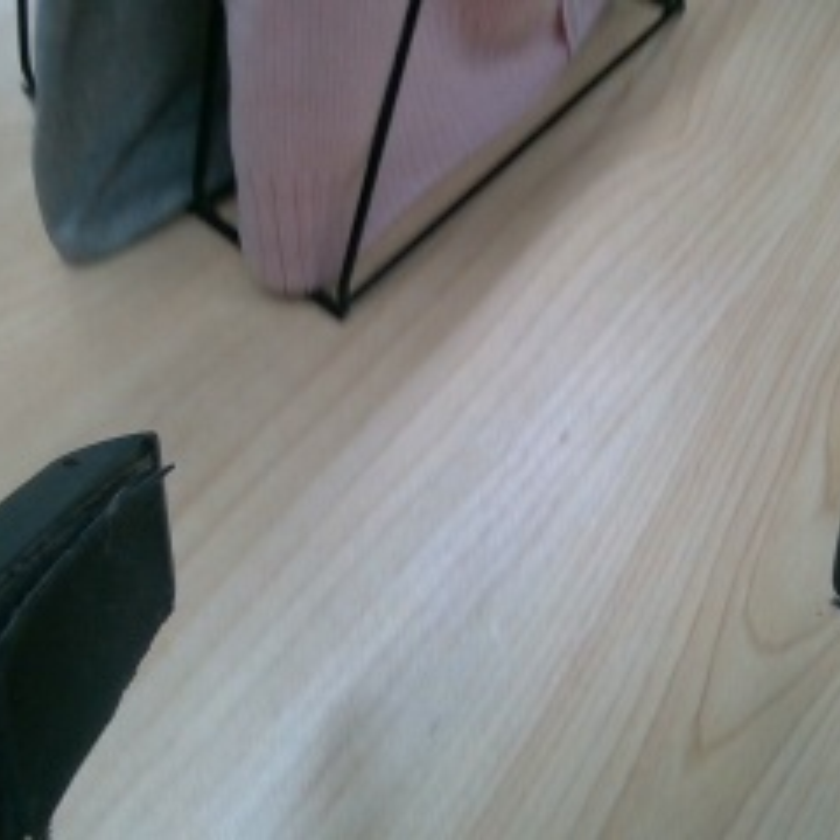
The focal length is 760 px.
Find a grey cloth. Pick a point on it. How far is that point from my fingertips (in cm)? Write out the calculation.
Where the fingertips would meet: pixel (489, 470), depth ≈ 11.4 cm
Grey cloth: pixel (117, 47), depth ≈ 19.3 cm
Forward = object depth − fingertip depth = 19.3 − 11.4 = 7.9 cm
Right of the fingertips ≈ -8.8 cm
Down from the fingertips ≈ -10.3 cm
Straight-line distance = √(forward² + right² + down²) = √(7.9² + (-8.8)² + (-10.3)²) = 15.7 cm
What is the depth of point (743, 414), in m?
0.205
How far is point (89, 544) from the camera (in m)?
0.075
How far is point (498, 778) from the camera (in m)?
0.163
